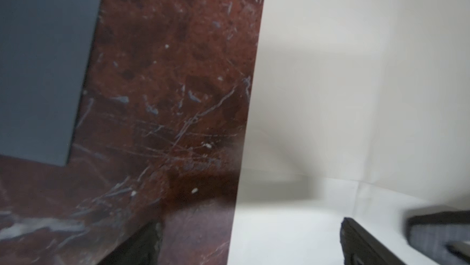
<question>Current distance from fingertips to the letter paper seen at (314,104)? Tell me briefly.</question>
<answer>2.9 inches in a straight line.</answer>
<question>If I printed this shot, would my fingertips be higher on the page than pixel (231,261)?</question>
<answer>Yes.</answer>
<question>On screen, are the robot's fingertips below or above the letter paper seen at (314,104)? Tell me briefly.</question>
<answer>The robot's fingertips appear below the letter paper seen at (314,104) in the photo.</answer>
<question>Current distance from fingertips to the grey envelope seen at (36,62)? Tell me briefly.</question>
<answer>4.6 inches in a straight line.</answer>
